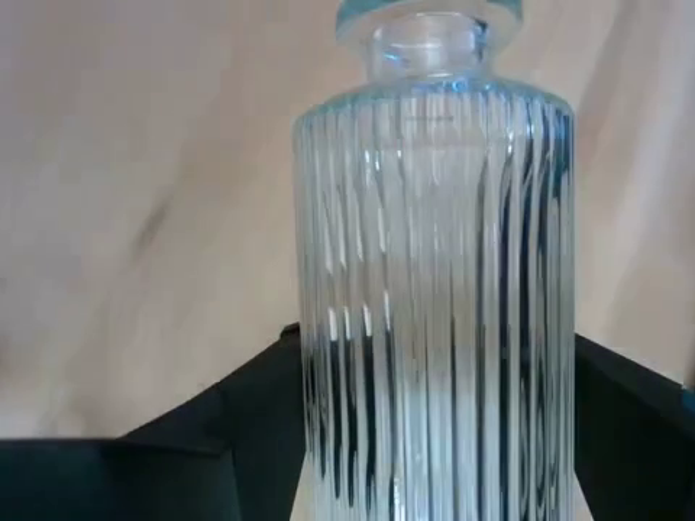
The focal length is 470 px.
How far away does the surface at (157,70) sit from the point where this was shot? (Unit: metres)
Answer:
0.180 m
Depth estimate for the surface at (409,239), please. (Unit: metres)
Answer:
0.074 m
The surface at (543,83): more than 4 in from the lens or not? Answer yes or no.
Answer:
yes
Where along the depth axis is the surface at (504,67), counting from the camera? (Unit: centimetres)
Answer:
19.2 cm
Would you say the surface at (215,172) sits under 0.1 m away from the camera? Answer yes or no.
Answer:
no
